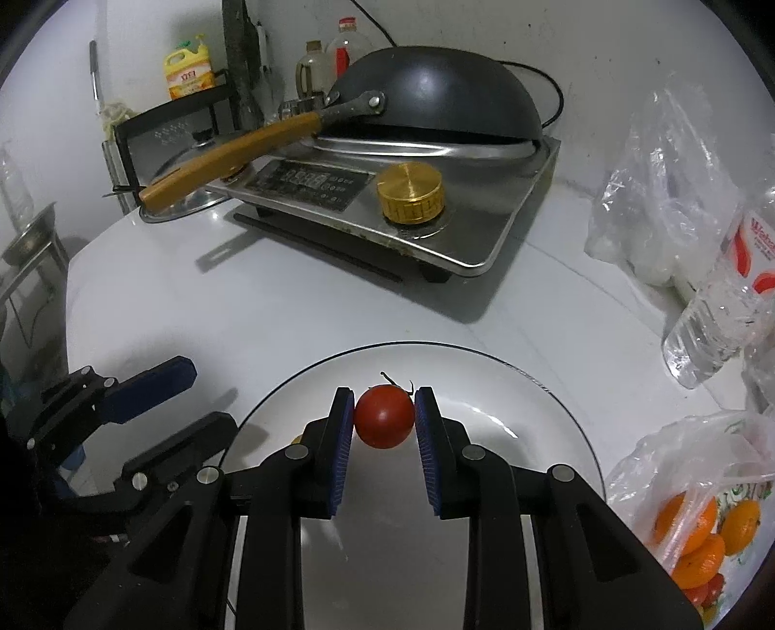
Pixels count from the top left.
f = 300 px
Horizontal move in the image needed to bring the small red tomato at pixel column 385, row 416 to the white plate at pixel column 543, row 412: right.
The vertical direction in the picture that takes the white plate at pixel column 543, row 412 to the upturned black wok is up.
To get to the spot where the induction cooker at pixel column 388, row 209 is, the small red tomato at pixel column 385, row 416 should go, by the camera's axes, 2 mm right, 100 mm up and 52 mm forward.
